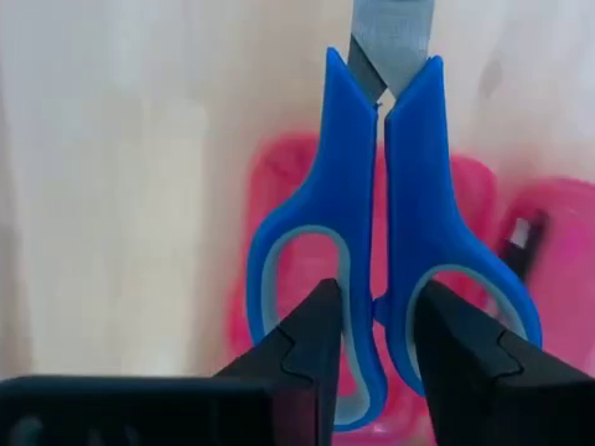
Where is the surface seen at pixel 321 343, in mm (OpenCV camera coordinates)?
(4, 21, 70)

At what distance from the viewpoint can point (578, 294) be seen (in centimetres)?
25.9

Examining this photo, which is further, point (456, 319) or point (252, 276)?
point (252, 276)

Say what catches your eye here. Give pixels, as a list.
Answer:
- blue-handled scissors (379, 223)

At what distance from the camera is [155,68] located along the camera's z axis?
20.5 cm

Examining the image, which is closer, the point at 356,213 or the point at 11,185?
the point at 356,213

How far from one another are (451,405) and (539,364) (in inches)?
0.76

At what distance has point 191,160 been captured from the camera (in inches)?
8.76

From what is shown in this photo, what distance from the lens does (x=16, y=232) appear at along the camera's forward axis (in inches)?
9.02

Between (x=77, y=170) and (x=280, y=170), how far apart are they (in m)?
0.107

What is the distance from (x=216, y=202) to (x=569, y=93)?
0.709ft

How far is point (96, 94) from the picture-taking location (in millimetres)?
207

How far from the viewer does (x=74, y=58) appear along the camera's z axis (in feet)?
0.657

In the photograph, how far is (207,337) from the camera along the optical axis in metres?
0.264

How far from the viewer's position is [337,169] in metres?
0.090

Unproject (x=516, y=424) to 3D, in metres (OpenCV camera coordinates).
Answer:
(0.028, 0.026, 0.049)

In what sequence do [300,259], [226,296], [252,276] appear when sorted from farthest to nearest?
[226,296]
[300,259]
[252,276]

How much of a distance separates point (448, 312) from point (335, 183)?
0.120 feet
